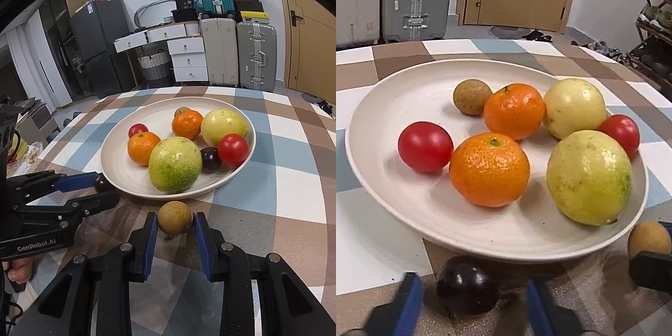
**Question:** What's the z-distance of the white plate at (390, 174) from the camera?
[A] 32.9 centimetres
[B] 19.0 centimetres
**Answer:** B

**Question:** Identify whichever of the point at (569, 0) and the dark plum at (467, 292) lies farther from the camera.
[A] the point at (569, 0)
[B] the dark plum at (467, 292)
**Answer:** A

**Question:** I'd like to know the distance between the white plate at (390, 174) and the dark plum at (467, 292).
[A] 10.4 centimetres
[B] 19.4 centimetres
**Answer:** A

